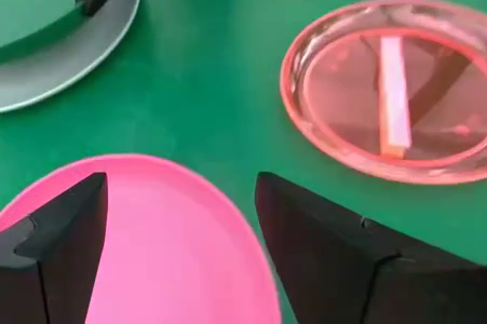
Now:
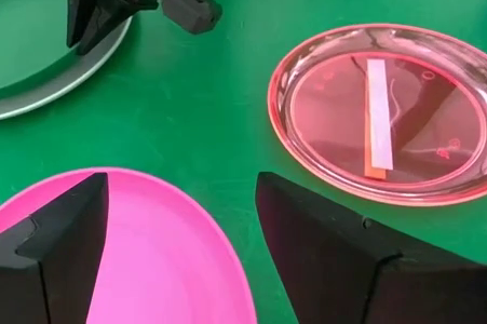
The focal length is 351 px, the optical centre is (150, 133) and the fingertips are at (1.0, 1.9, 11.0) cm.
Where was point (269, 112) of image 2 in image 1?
[282, 95]
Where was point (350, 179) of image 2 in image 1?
[367, 159]
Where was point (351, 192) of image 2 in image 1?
[367, 173]
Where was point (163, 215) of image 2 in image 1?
[181, 200]
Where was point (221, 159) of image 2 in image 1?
[236, 143]
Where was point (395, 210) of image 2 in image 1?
[413, 188]
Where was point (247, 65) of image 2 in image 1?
[258, 48]
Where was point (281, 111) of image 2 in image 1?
[294, 93]
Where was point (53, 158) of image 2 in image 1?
[67, 146]
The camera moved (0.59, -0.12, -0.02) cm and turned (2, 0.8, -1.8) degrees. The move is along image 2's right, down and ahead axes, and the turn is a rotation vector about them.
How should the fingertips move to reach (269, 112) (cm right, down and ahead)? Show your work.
In image 1: (282, 95)
Lens distortion: small
Without the rotation = (282, 95) rotated by (-2, -0.8, 1.8) degrees = (277, 112)
Shift in x = 277 − 269 = 8 px, too small to triangulate
Depth by eye ≈ 24.7 cm
Right of the camera = (x − centre x) × depth ÷ focal length = (269 − 150) × 24.7 ÷ 351 = 8.4 cm
Down from the camera = (y − centre y) × depth ÷ focal length = (112 − 133) × 24.7 ÷ 351 = -1.5 cm
Offset = (right, down, depth) − fingertips = (8.4, -1.5, 24.7) − (1.0, 1.9, 11.0) = (7.4, -3.4, 13.7) cm
If I closed now, would that point be between the fingertips? no
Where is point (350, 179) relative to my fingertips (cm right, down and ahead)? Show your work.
In image 1: (367, 159)
Lens distortion: small
Without the rotation = (367, 159) rotated by (-2, -0.8, 1.8) degrees = (360, 178)
Shift in x = 360 − 350 = 10 px
Pixels from centre = 360 − 150 = 210 px
Depth = (focal length × move right − pixels from centre × move ahead) ÷ shift = (351 × 0.59 − 210 × (-0.02)) ÷ 10 = (207.09 − (-4.2)) ÷ 10 = 211.29 ÷ 10 = 21.1 cm
Right of the camera ≈ 12.2 cm
Down from the camera ≈ 2.8 cm
Offset = (right, down, depth) − fingertips = (12.2, 2.8, 21.1) − (1.0, 1.9, 11.0) = (11.2, 0.9, 10.1) cm
If I closed now, would that point be between the fingertips? no
